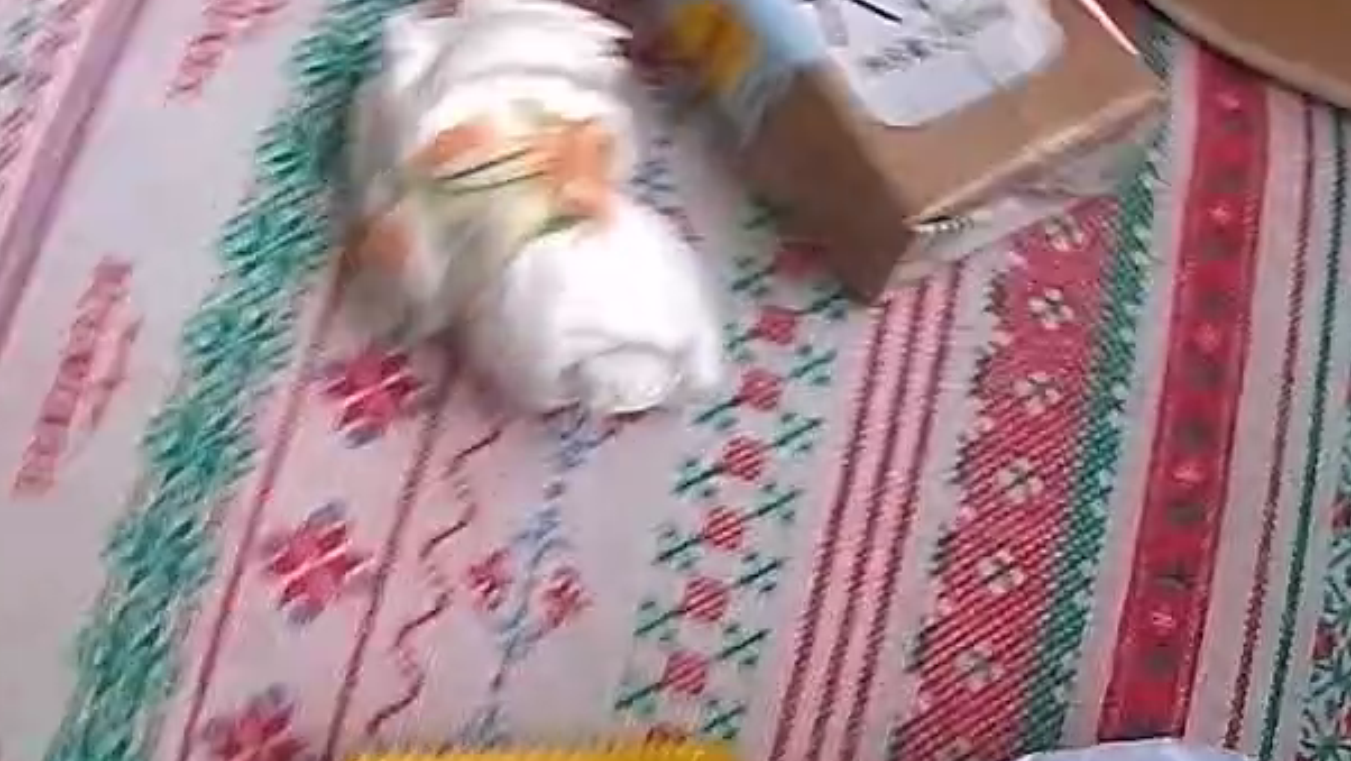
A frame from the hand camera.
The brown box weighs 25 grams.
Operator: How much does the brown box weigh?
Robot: The brown box weighs 25 grams.
Operator: How wide must the gripper open to fit around the item seen at <535, 205>?
Robot: 4.1 cm
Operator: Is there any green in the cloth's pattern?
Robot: Yes, the cloth has green in its pattern.
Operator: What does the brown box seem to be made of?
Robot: Cardboard
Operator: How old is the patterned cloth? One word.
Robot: Unknown
